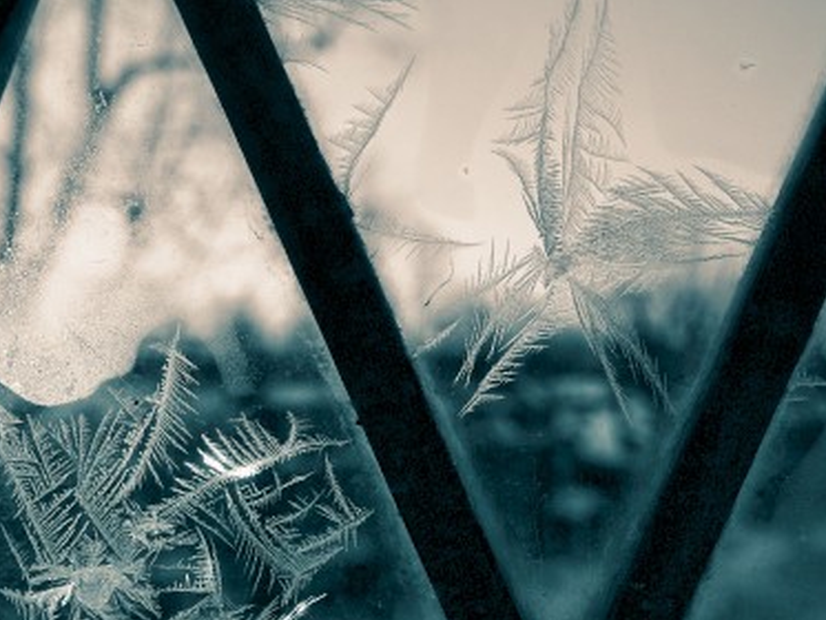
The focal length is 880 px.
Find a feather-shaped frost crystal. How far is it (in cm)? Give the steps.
Pixel: (592, 222)
Opposite edges: (494, 399), (605, 1)
Span in pixels = √((605 - 494)² + (399 - 1)²) = 413 px
True span ≈ 7.0 cm
Distance = focal length · true span / span in pixels = 880 · 7.0 / 413 = 14.9 cm
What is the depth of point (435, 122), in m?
0.148
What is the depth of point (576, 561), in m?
0.149
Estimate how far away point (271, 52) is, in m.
0.141
